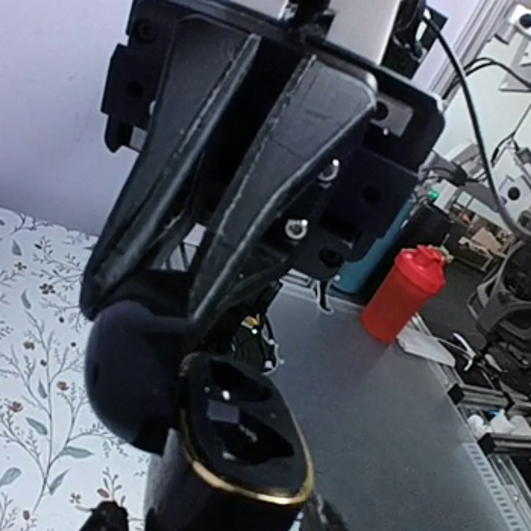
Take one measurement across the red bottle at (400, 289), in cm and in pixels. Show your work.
Physical span ~ 7.3 cm
Edges: (385, 280), (423, 304)
Apparent span = sqrt((423 - 385)**2 + (304 - 280)**2) = 45 px
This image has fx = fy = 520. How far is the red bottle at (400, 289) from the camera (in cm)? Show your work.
Distance = focal length * physical span / apparent span = 520 * 7.3 / 45 = 84.4 cm
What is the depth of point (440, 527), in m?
0.52
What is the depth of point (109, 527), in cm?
7.9
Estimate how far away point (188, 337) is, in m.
0.09
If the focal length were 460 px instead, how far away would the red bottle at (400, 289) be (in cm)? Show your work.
Distance = focal length * physical span / apparent span = 460 * 7.3 / 45 = 74.6 cm
